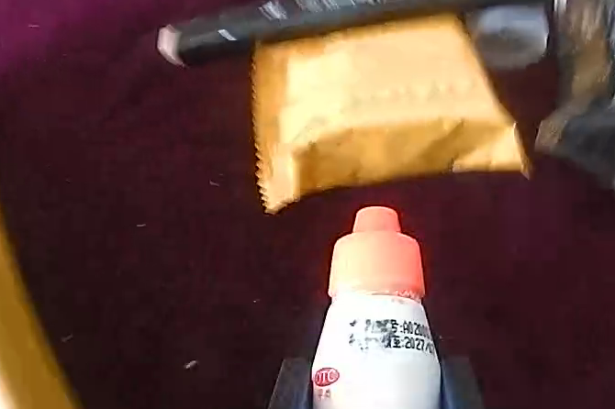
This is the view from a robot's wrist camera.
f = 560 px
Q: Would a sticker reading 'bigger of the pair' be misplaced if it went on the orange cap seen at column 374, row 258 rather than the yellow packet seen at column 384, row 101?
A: yes
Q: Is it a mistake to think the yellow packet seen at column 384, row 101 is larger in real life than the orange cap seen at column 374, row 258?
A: no
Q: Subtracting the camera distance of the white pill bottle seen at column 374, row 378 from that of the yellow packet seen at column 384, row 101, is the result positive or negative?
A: positive
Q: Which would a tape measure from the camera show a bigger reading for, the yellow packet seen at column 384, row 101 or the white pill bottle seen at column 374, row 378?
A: the yellow packet
